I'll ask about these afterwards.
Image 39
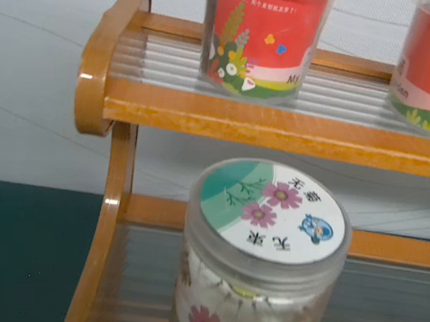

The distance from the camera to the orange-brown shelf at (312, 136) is 18.0cm.
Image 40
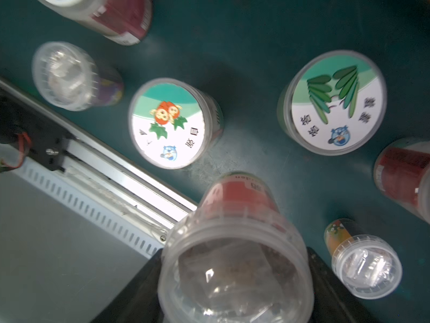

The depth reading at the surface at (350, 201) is 24.3cm.
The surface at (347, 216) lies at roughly 24.9cm from the camera.
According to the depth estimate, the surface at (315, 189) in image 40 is 25.0cm from the camera.
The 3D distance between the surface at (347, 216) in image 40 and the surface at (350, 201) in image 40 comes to 2.2cm.
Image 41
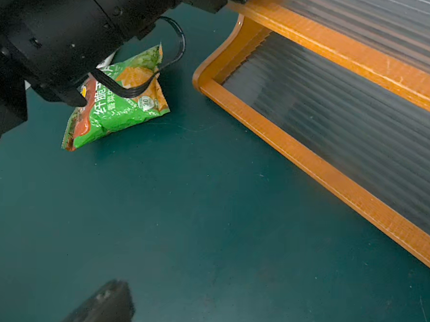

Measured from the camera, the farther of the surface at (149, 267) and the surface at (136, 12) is the surface at (149, 267).
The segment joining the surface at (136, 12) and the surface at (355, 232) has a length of 26.6cm.
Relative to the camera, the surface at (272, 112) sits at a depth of 40.4cm.
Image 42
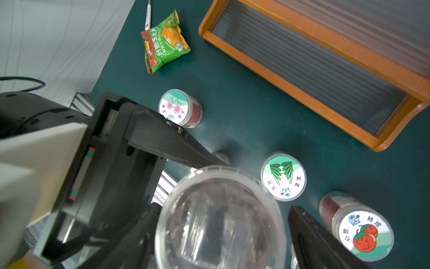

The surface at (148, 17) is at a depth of 49.6cm.
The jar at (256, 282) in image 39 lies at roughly 19.3cm from the camera.
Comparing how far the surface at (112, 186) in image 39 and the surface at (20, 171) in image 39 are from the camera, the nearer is the surface at (112, 186) in image 39.
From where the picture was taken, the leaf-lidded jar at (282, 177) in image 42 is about 29.5cm away.
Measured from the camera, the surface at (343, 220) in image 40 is 24.4cm away.
